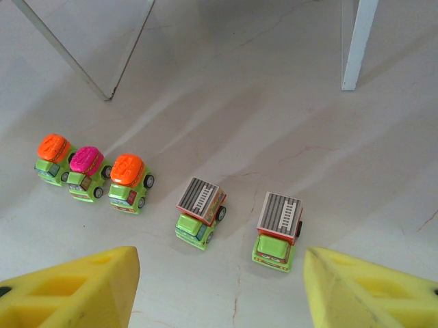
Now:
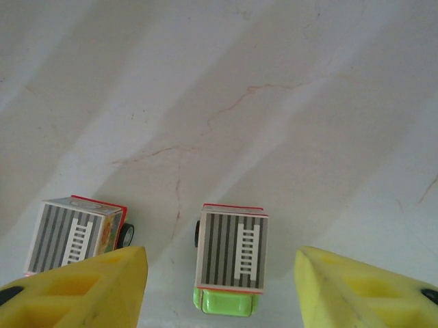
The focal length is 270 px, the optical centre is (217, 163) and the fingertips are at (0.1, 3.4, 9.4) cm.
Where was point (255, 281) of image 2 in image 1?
[289, 231]
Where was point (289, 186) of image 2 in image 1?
[322, 205]
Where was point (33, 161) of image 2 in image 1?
[182, 169]
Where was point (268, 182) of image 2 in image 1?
[310, 200]
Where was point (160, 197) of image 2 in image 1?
[244, 198]
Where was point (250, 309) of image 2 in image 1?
[285, 252]
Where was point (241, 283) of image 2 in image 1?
[281, 231]
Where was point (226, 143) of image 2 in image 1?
[288, 175]
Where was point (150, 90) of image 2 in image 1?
[249, 142]
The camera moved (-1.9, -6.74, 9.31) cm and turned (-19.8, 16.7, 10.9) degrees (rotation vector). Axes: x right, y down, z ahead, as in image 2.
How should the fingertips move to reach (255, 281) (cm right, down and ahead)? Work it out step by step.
In image 1: (289, 231)
Lens distortion: small
Corrected for the turn = (289, 231) rotated by (19.8, -16.7, -10.9) degrees = (210, 129)
Disparity in y = 129 − 281 = -152 px
Pixels from centre = 129 − 163 = -34 px
Depth = (focal length × move down − pixels from centre × move ahead) ÷ disparity = (270 × (-6.74) − (-34) × 9.31) ÷ (-152) = (-1819.8 − (-316.54)) ÷ (-152) = -1503.26 ÷ (-152) = 9.9 cm
Right of the camera = (x − centre x) × depth ÷ focal length = (255 − 217) × 9.9 ÷ 270 = 1.4 cm
Down from the camera = (y − centre y) × depth ÷ focal length = (281 − 163) × 9.9 ÷ 270 = 4.3 cm
From the fingertips = (right, down, depth) − fingertips = (1.4, 4.3, 9.9) − (0.1, 3.4, 9.4) = (1.3, 0.9, 0.5) cm
Would the fingertips close on that exact spot? maybe
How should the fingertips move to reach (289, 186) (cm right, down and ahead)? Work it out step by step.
In image 1: (322, 205)
Lens distortion: small
Corrected for the turn = (322, 205) rotated by (19.8, -16.7, -10.9) degrees = (236, 99)
Disparity in y = 99 − 186 = -87 px
Pixels from centre = 99 − 163 = -64 px
Depth = (focal length × move down − pixels from centre × move ahead) ÷ disparity = (270 × (-6.74) − (-64) × 9.31) ÷ (-87) = (-1819.8 − (-595.84)) ÷ (-87) = -1223.96 ÷ (-87) = 14.1 cm
Right of the camera = (x − centre x) × depth ÷ focal length = (289 − 217) × 14.1 ÷ 270 = 3.8 cm
Down from the camera = (y − centre y) × depth ÷ focal length = (186 − 163) × 14.1 ÷ 270 = 1.2 cm
From the fingertips = (right, down, depth) − fingertips = (3.8, 1.2, 14.1) − (0.1, 3.4, 9.4) = (3.7, -2.2, 4.7) cm
Would the fingertips close on that exact spot? no
